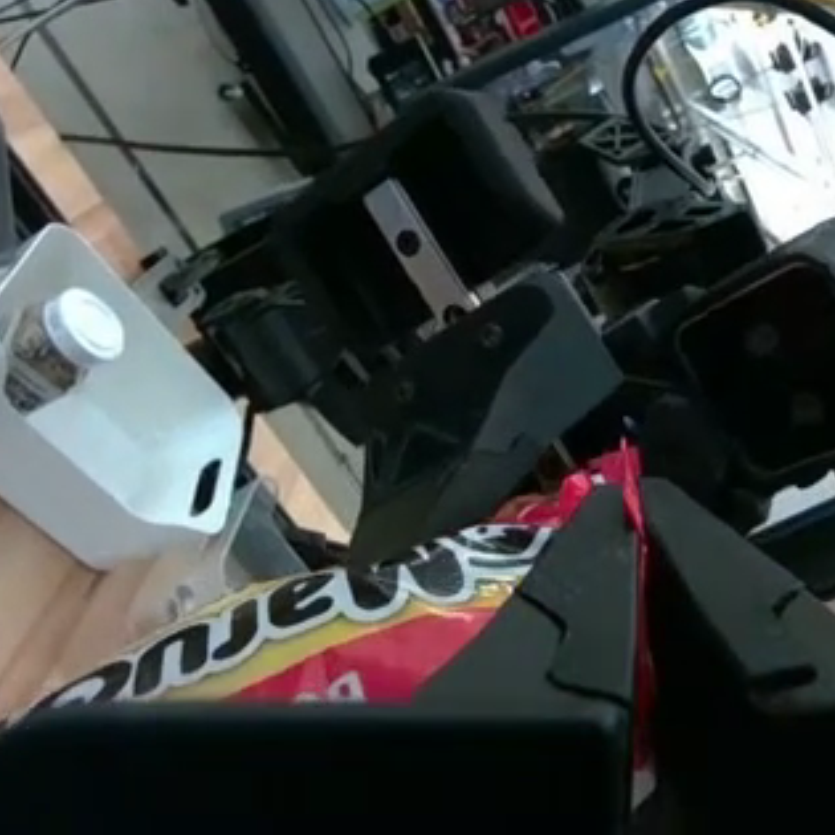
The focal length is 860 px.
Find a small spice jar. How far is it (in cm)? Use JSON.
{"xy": [70, 332], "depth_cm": 45.3}
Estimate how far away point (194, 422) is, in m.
0.641
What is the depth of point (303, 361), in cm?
62.8
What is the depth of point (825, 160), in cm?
474.2
